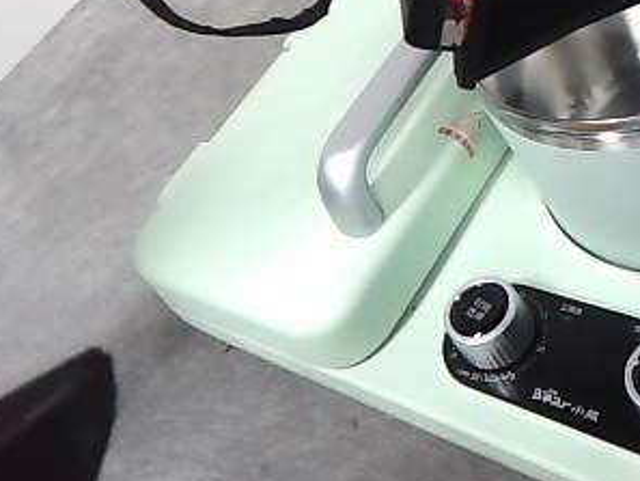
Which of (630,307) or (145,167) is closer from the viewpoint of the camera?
(630,307)

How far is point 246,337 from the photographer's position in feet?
1.59

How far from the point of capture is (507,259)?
430 millimetres

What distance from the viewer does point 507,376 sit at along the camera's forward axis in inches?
15.33

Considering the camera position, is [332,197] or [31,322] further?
[31,322]

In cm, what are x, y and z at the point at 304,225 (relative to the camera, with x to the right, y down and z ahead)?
(-0.7, -0.7, 46.3)

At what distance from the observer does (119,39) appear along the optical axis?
2.920ft

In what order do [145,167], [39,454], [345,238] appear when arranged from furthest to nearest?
[145,167] → [345,238] → [39,454]

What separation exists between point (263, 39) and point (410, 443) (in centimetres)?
39.9

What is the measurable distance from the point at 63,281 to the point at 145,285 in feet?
0.26

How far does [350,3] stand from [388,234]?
7.50 inches

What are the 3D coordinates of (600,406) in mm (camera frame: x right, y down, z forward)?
(104, 62, 360)

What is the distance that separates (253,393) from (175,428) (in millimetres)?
49

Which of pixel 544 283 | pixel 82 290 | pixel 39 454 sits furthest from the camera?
pixel 82 290

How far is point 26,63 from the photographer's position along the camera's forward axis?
3.122ft

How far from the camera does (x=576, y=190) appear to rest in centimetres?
36.2

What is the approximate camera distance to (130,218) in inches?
27.83

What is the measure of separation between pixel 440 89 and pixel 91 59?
1.721ft

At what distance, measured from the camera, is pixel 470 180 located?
0.46 metres

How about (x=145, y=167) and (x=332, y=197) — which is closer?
(x=332, y=197)

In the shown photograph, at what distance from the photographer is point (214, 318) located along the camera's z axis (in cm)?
49.6

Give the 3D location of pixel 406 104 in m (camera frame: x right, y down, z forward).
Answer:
(0.038, -0.061, 0.435)

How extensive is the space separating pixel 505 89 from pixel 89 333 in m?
0.37
